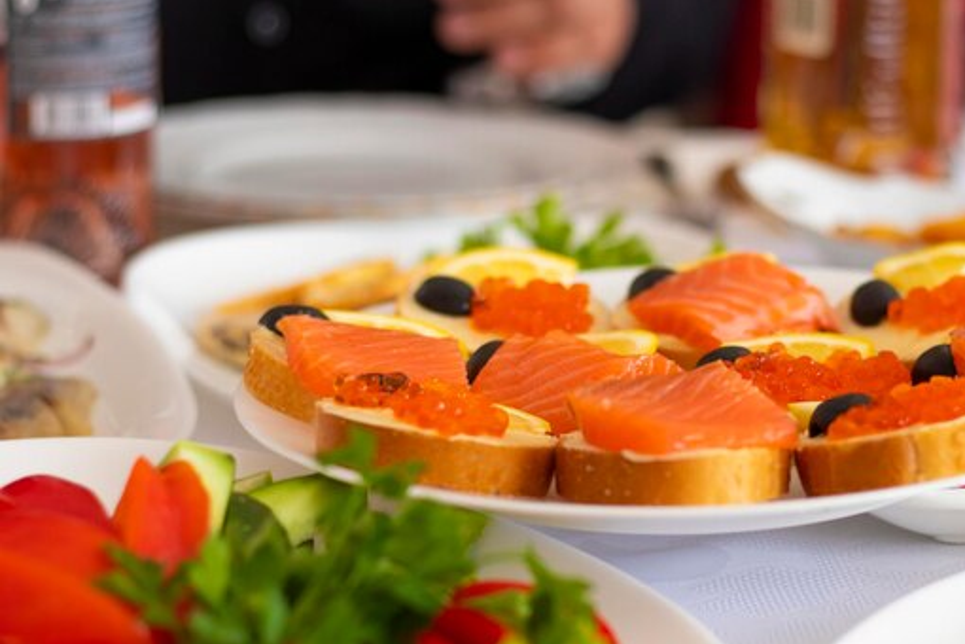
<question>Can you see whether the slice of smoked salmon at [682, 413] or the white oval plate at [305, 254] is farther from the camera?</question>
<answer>white oval plate</answer>
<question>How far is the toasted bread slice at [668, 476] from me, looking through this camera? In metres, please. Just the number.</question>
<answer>0.686</answer>
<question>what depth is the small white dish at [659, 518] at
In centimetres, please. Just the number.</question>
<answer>67.7</answer>
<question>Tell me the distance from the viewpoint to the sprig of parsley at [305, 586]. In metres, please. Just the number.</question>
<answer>0.624</answer>
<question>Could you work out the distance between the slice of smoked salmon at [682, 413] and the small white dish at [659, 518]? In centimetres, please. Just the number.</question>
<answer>3.6</answer>
